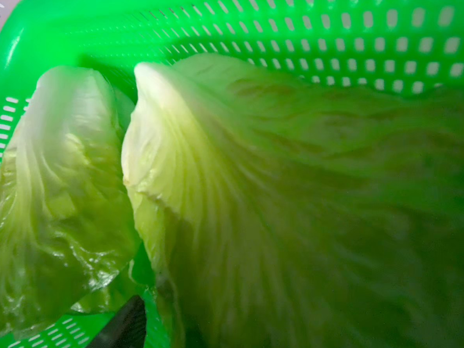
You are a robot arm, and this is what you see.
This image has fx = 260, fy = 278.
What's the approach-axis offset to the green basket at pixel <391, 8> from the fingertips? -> 2.8 cm
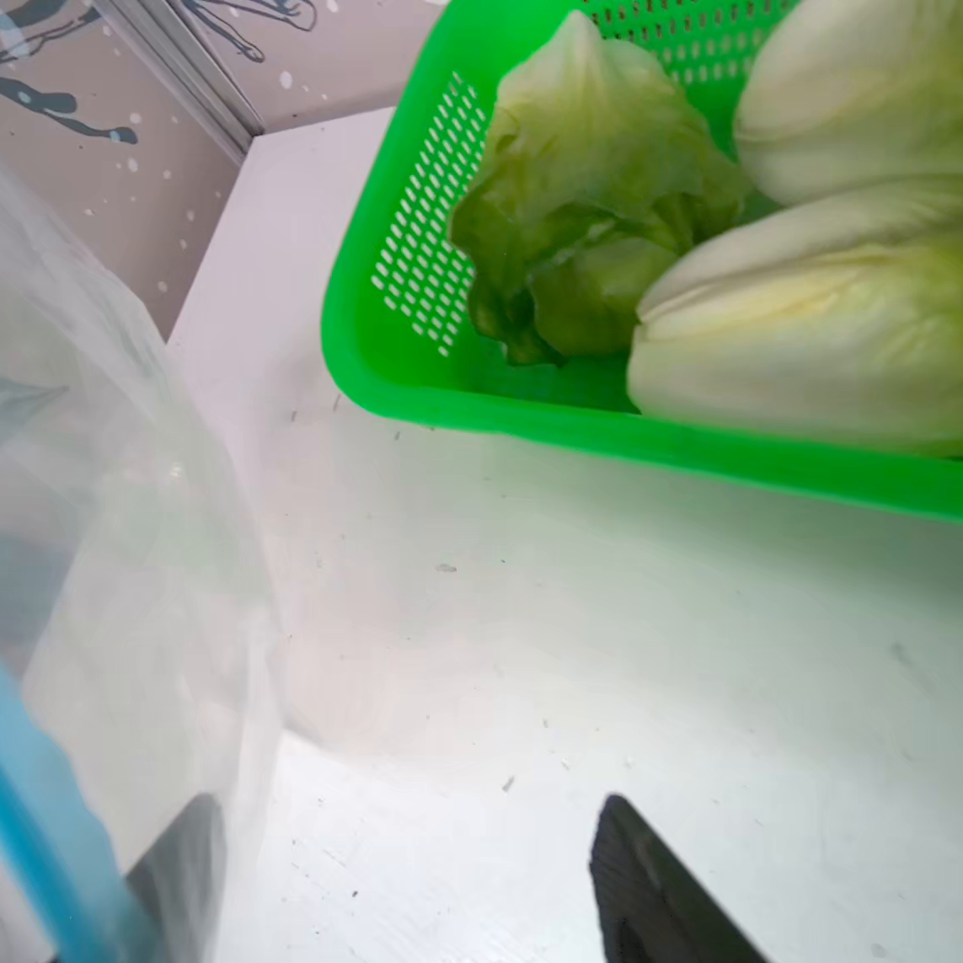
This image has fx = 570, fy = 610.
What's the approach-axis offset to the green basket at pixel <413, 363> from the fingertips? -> 26.1 cm
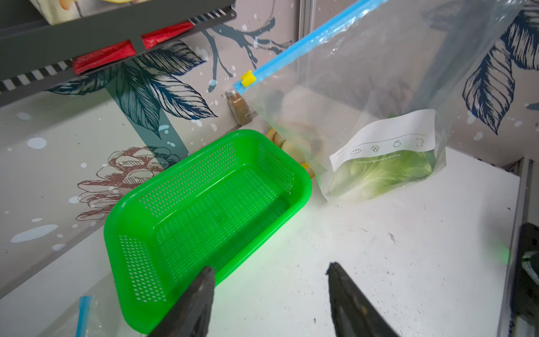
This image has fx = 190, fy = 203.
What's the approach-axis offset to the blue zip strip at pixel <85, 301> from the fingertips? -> 9.9 cm
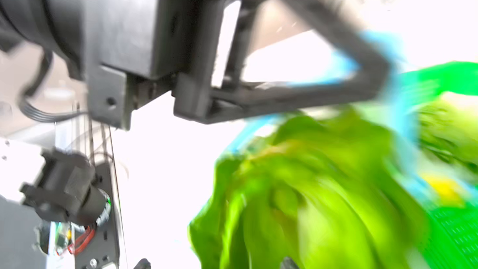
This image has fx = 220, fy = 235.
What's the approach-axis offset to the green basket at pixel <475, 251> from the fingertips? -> 15.2 cm
